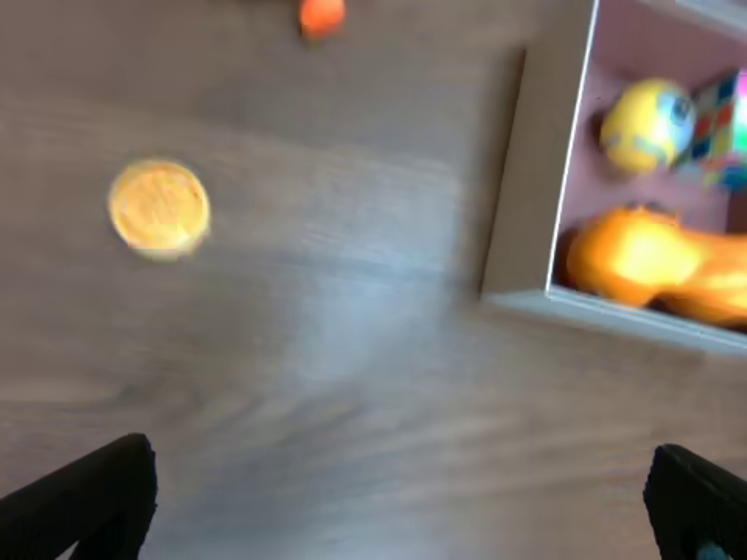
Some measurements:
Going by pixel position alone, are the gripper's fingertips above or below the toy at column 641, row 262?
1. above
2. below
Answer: 2.
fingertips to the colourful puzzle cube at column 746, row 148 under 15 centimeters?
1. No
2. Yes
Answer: 1.
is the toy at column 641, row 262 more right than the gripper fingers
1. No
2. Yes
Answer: 2.
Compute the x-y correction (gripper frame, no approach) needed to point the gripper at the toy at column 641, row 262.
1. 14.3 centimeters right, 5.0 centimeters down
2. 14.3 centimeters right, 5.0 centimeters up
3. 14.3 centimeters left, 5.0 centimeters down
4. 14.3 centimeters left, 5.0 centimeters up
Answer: 1.
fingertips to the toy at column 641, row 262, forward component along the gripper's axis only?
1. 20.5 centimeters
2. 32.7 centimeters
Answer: 1.
